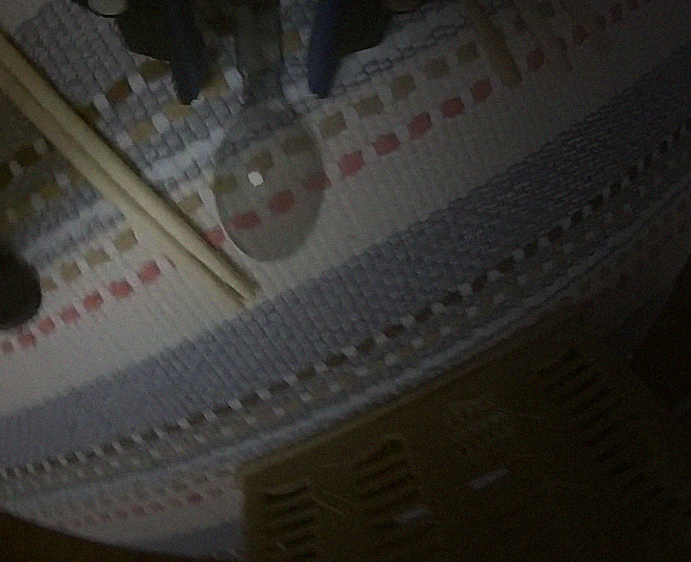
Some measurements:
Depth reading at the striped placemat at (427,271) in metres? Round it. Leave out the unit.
0.17
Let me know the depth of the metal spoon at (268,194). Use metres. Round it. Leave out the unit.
0.14
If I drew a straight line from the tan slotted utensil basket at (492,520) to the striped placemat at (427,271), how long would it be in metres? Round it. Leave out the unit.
0.10
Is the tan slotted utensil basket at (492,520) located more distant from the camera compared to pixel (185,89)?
yes
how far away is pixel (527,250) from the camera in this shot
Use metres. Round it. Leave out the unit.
0.18
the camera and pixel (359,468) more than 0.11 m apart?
yes
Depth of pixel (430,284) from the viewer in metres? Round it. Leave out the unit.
0.17
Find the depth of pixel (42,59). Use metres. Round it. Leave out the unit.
0.10
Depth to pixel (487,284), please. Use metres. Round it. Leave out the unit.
0.18
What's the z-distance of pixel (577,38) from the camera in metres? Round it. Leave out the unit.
0.14
